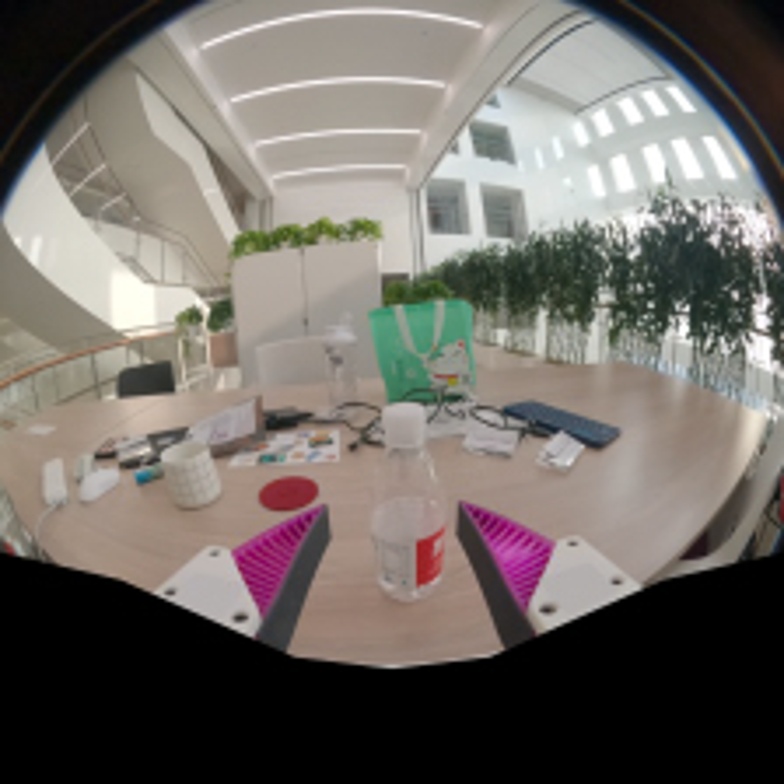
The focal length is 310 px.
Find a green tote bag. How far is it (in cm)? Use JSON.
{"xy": [425, 344], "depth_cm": 73.5}
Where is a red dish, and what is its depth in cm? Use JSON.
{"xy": [288, 495], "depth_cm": 39.1}
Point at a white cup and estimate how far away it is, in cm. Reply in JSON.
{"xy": [197, 477], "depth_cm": 33.8}
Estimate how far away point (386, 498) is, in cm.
19.4
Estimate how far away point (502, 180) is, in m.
5.378
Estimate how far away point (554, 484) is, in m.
0.374
